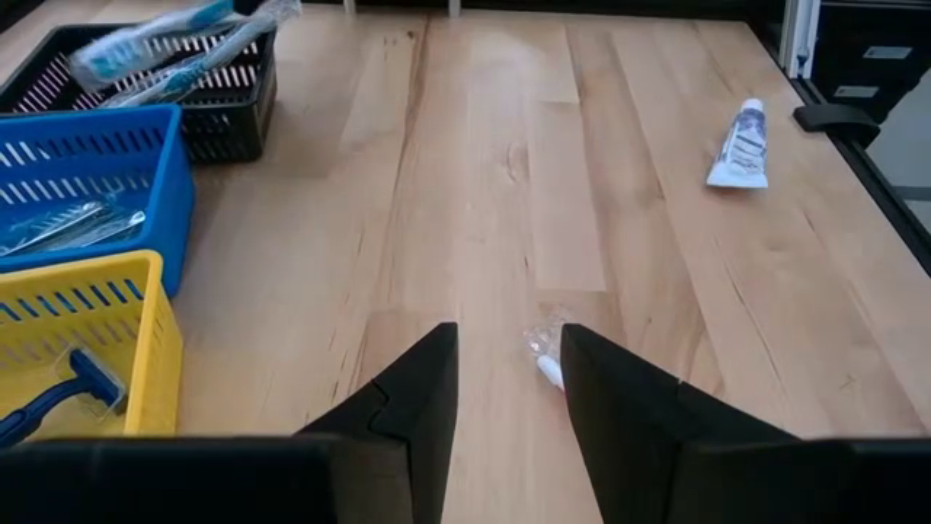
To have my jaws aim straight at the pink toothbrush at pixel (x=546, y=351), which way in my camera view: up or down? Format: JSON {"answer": "down"}
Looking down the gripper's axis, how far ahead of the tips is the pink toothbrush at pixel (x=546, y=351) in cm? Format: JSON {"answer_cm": 12.1}
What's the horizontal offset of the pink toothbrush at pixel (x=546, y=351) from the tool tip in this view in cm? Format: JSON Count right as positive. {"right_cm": 3.0}
